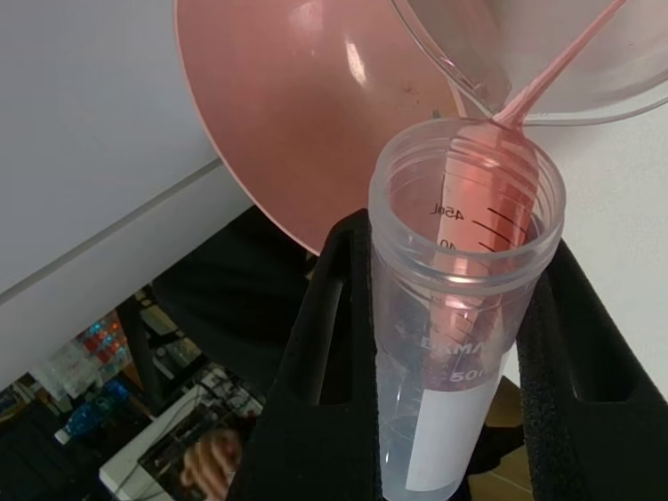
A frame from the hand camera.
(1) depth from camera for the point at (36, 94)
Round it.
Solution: 30 centimeters
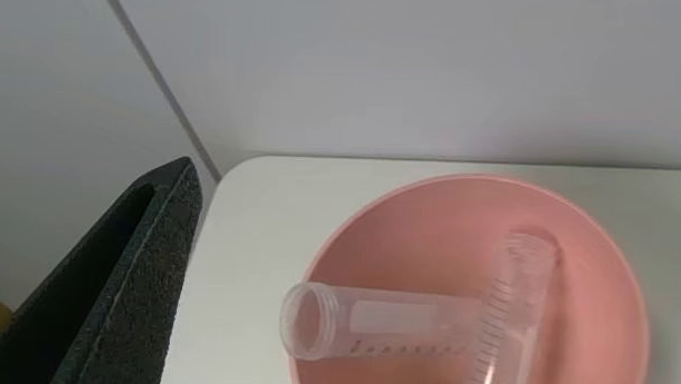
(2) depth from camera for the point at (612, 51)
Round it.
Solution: 34 centimeters
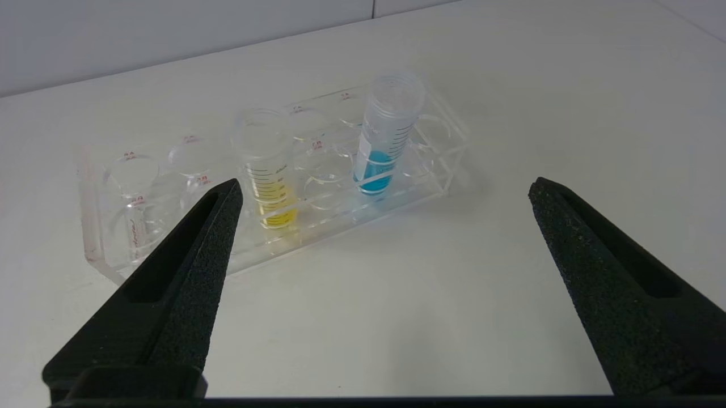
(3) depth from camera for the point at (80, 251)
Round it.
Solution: 27 centimeters
